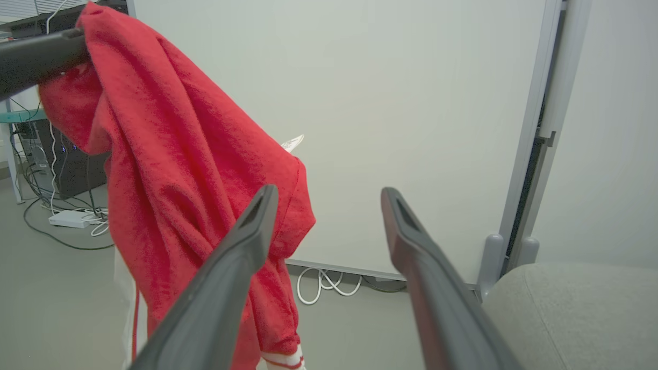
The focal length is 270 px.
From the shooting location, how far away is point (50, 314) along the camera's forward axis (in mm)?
731

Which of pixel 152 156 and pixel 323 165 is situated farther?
pixel 323 165

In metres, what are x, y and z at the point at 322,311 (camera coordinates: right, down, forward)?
(-0.019, 0.359, 0.751)

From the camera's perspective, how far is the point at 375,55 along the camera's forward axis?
22.61 inches

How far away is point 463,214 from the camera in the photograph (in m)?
0.659

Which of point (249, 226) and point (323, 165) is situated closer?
point (249, 226)

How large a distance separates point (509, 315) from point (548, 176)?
1.271 ft

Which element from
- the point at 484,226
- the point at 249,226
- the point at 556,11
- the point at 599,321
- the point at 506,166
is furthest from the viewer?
the point at 484,226

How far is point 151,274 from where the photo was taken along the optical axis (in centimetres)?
14.3

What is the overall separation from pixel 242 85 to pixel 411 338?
2.545ft

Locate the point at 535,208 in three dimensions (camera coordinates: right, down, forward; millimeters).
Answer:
(491, 57, 611)

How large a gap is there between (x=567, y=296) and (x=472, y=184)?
339mm

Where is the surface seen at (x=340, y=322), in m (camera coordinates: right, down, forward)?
(0.028, 0.373, 0.716)

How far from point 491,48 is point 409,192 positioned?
35.6 cm

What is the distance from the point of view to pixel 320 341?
66.5 centimetres

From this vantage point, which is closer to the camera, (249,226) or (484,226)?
(249,226)

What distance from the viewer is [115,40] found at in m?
0.121

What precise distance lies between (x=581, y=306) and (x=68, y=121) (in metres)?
0.508

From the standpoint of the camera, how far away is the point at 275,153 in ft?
0.502

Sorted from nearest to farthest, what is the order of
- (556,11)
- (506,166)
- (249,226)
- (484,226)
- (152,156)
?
(249,226), (152,156), (556,11), (506,166), (484,226)

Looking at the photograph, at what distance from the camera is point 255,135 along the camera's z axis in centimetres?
14.8

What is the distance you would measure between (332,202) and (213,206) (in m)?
0.603

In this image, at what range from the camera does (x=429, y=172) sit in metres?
0.641
